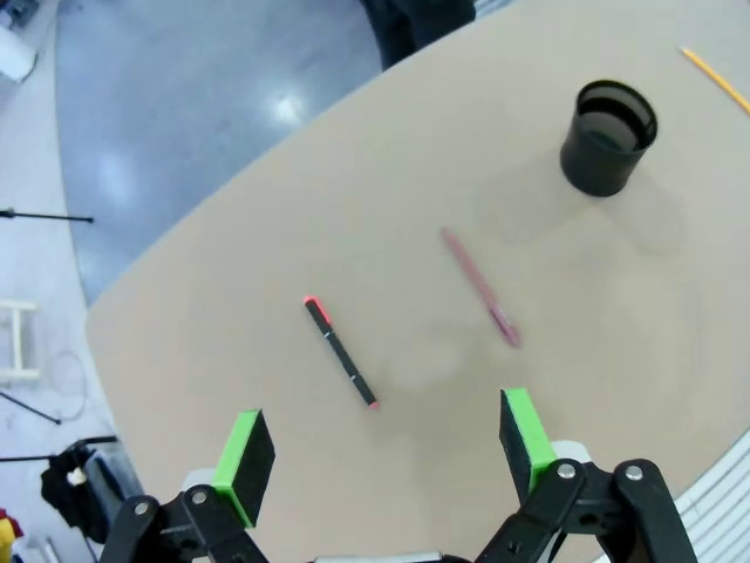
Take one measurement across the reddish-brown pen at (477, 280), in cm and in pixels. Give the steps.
Physical size ≈ 14.3 cm
Edges: (444, 227), (518, 346)
Apparent size = √((518 − 444)² + (346 − 227)²) = 140 px
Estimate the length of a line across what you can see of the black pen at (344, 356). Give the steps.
Physical size ≈ 13.4 cm
Edges: (307, 296), (374, 405)
Apparent size = √((374 − 307)² + (405 − 296)²) = 128 px
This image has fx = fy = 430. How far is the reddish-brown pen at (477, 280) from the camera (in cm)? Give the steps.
Depth = focal length × physical size ÷ apparent size = 430 × 14.3 ÷ 140 = 43.9 cm
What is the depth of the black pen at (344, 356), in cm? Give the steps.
Depth = focal length × physical size ÷ apparent size = 430 × 13.4 ÷ 128 = 45.0 cm
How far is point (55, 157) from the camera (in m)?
2.079
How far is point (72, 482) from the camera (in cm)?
134.1
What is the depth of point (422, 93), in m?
0.476
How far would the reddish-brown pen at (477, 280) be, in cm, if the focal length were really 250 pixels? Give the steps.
Depth = focal length × physical size ÷ apparent size = 250 × 14.3 ÷ 140 = 25.5 cm
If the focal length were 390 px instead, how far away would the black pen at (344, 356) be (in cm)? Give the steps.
Depth = focal length × physical size ÷ apparent size = 390 × 13.4 ÷ 128 = 40.8 cm
